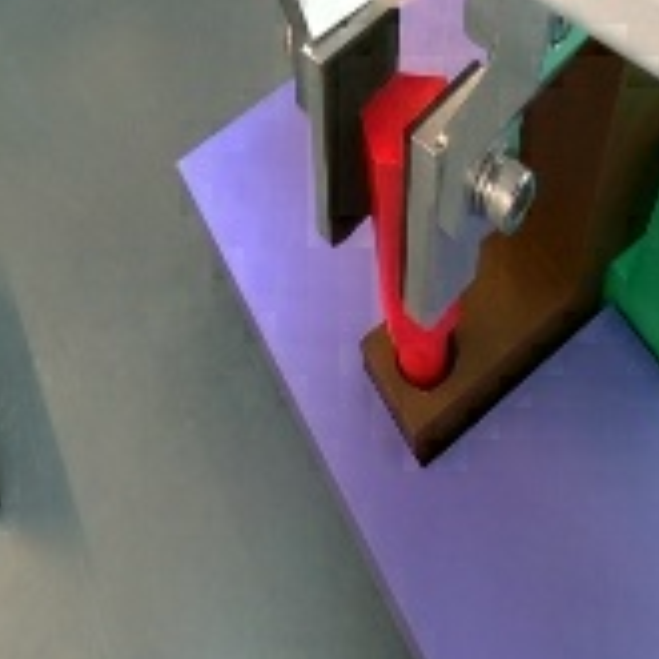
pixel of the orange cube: No orange cube in this image
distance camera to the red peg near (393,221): 142 millimeters
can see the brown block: Yes
